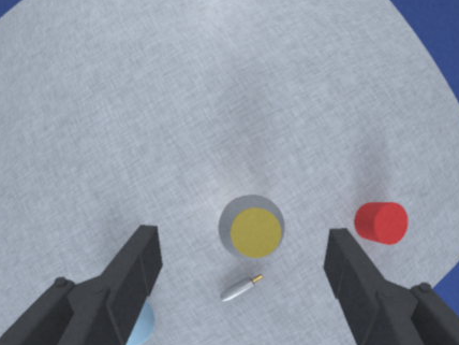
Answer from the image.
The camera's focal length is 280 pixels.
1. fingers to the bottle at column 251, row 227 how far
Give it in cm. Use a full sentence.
The distance separating the bottle at column 251, row 227 from the fingertips is 3.5 cm.
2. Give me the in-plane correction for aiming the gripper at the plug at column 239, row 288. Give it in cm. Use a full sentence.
Getting the TCP in line with the plug at column 239, row 288 takes 0.5 cm to the left and 10.1 cm down.
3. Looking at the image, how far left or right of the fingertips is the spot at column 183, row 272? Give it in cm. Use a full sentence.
The side offset from the fingertips to the spot at column 183, row 272 works out to 5.9 cm to the left.
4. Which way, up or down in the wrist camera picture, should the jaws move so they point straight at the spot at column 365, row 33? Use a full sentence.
To aim directly at the spot at column 365, row 33, the end effector must shift, in its own camera frame, up.
